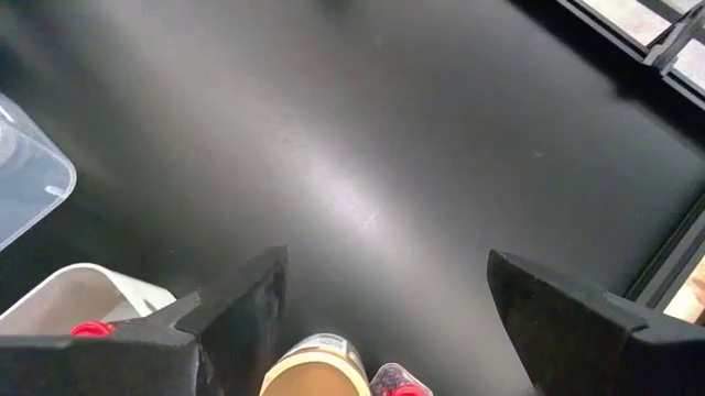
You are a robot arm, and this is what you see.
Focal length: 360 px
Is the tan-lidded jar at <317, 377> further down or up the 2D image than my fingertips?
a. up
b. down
b. down
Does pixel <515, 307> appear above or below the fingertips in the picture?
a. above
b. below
b. below
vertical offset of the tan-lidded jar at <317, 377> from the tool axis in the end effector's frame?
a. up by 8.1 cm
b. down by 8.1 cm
b. down by 8.1 cm
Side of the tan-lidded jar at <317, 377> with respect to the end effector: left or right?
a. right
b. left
b. left
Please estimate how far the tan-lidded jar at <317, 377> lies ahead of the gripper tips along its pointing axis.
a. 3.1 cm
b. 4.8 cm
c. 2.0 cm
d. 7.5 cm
a. 3.1 cm
